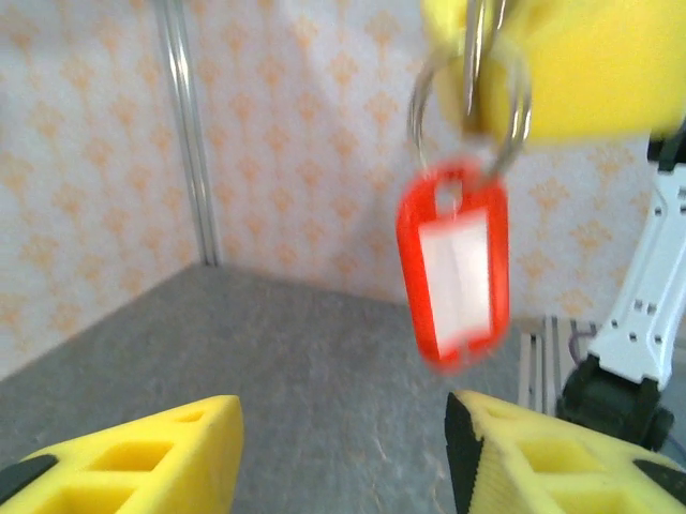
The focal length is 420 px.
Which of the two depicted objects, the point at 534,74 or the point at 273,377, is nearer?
the point at 534,74

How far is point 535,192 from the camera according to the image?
0.675 m

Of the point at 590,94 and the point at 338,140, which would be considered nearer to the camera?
the point at 590,94

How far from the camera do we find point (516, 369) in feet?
2.039

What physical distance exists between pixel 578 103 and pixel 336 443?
0.506m

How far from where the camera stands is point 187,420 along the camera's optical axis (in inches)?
3.12

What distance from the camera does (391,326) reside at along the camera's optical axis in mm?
726

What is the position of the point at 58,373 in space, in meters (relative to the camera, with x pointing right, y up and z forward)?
(-0.421, -0.174, 0.629)

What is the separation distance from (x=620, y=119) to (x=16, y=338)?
0.797 meters

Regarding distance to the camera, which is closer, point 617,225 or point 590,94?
point 590,94

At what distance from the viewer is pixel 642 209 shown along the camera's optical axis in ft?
2.052

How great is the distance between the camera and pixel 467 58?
6.9 centimetres

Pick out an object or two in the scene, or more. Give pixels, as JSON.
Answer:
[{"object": "keyring", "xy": [456, 268]}]

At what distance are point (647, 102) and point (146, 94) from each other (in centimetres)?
87.1

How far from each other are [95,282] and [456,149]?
2.196ft

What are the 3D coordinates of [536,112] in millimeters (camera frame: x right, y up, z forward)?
(33, 24, 70)

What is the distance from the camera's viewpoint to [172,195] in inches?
34.76

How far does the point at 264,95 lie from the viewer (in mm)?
794
